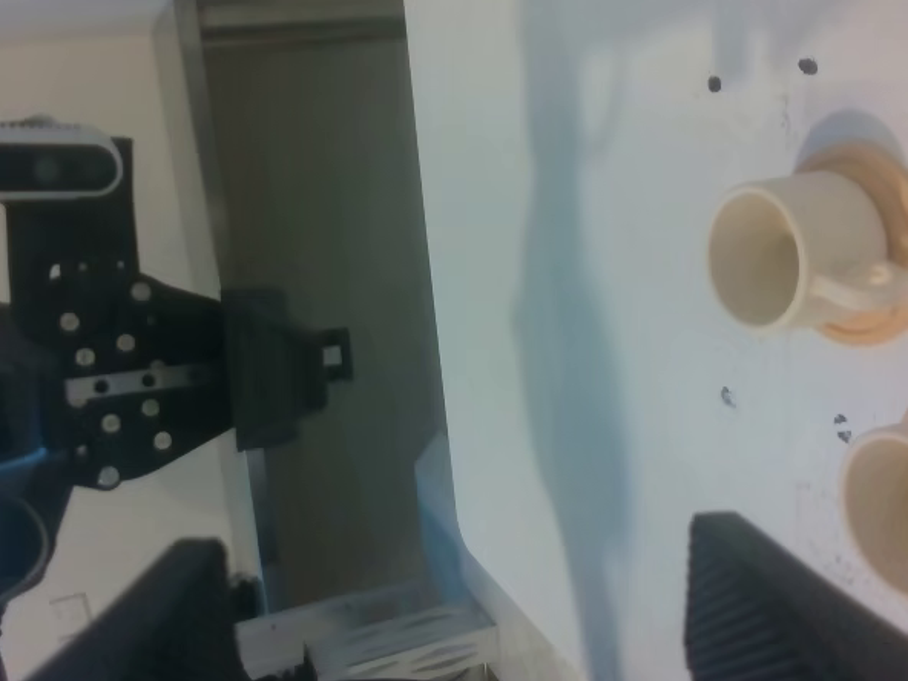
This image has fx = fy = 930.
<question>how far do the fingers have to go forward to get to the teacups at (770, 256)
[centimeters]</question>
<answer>22.0 cm</answer>
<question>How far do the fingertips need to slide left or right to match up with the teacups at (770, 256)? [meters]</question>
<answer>Right 0.131 m</answer>
